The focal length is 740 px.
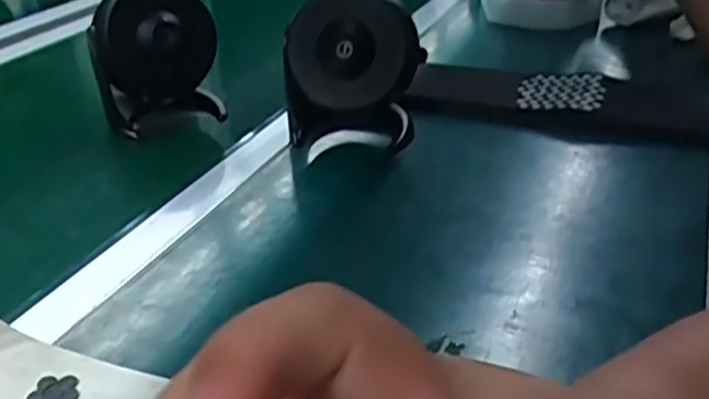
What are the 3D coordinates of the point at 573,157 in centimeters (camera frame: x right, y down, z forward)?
(18.7, -3.6, 63.8)

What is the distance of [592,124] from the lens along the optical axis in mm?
675

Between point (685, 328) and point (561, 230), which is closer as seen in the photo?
point (685, 328)

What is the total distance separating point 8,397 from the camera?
39.4 cm

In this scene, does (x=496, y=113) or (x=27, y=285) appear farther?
(x=496, y=113)

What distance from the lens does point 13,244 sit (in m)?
0.532

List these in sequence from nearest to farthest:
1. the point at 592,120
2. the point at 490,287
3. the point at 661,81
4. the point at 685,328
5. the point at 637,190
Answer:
1. the point at 685,328
2. the point at 490,287
3. the point at 637,190
4. the point at 592,120
5. the point at 661,81

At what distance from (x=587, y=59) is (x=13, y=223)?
26.62 inches

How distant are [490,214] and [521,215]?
0.025 m

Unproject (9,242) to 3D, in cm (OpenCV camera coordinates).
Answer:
(-24.9, 3.1, 53.4)

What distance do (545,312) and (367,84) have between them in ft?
0.932

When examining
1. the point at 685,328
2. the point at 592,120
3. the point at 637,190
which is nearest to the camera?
the point at 685,328

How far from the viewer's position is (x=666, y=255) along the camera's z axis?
0.516 meters

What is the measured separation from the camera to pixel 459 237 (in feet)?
1.754

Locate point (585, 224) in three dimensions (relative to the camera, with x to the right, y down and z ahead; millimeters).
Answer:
(167, 18, 540)

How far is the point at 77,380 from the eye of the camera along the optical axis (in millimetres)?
406

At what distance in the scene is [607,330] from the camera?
0.439 m

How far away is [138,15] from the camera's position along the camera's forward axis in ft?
2.236

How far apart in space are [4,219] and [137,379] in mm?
236

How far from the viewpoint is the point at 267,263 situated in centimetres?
51.0

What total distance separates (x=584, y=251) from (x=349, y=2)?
286mm

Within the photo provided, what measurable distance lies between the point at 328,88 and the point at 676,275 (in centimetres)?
31.8
